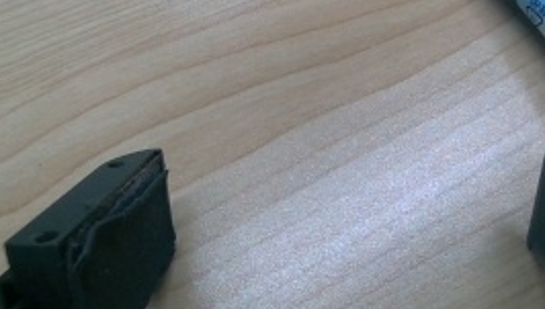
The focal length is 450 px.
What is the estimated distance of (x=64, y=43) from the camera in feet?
0.443

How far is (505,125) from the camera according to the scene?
11.1 cm

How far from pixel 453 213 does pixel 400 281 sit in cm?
2.1

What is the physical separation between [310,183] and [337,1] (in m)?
0.060

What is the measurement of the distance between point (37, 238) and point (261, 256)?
4.9 cm

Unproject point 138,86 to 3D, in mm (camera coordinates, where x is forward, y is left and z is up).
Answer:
(126, 36, 18)

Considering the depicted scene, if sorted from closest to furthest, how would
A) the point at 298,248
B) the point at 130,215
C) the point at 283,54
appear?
the point at 130,215, the point at 298,248, the point at 283,54

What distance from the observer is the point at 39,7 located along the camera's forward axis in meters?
0.142

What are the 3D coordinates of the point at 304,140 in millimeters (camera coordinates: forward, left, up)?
(114, -8, 4)

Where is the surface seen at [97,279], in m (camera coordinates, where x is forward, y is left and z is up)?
(0.068, 0.026, -0.019)

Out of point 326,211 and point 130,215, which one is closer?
point 130,215

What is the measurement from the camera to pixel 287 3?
0.136 m

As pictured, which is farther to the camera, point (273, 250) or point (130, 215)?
point (273, 250)

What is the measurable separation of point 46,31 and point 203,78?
50 mm

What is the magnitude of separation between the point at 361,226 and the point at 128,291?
0.053 meters

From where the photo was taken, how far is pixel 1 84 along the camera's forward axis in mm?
130

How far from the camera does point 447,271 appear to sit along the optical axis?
0.096 metres

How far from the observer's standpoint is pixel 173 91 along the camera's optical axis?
12.4cm

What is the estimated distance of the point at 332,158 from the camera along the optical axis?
0.365ft

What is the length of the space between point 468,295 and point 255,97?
0.238 ft

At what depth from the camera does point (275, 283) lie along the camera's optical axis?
0.322 feet

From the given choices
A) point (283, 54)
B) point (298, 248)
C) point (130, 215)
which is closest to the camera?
point (130, 215)
